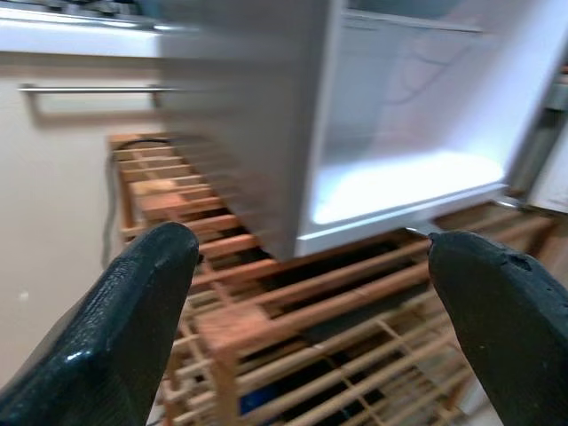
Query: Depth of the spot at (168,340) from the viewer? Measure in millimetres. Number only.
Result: 82
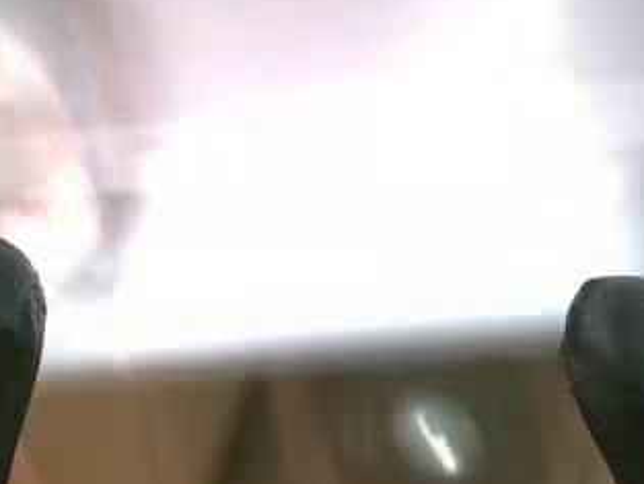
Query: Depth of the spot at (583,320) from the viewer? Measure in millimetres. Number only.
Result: 98
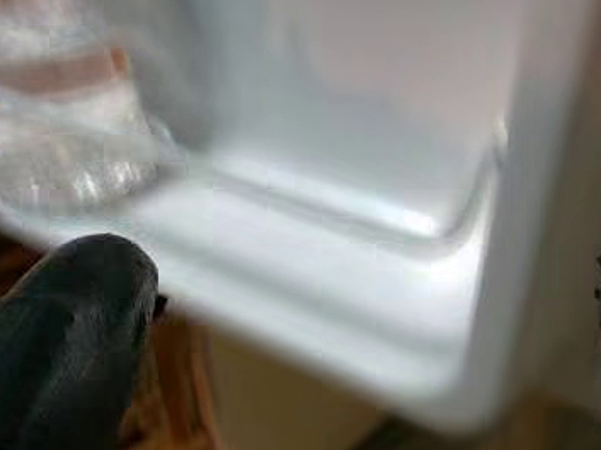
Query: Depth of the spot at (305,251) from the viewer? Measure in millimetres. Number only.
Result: 223
